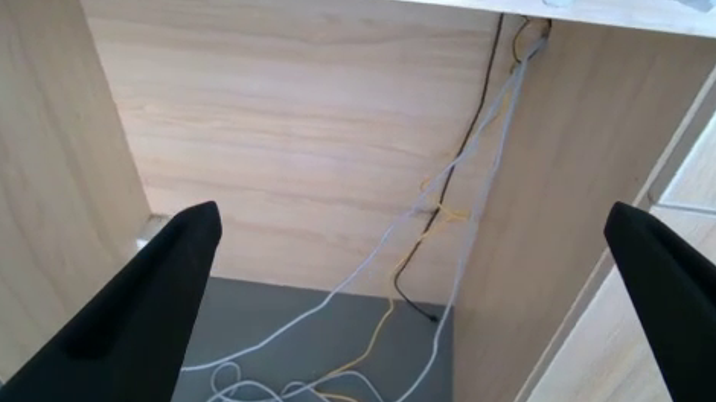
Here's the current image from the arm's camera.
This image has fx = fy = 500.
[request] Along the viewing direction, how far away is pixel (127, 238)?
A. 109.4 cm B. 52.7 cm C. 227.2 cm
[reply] A
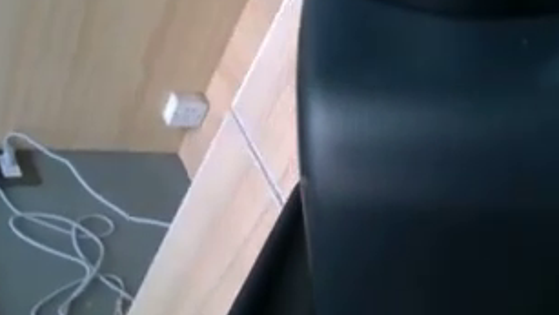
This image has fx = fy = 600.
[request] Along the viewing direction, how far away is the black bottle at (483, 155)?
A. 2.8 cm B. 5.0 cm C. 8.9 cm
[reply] B
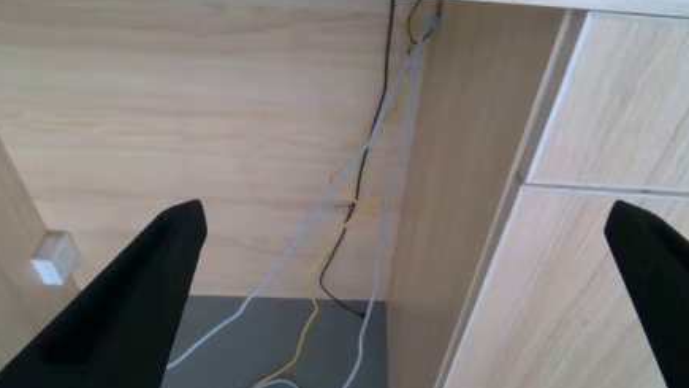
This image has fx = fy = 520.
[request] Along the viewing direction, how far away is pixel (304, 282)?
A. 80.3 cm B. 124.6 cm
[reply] B
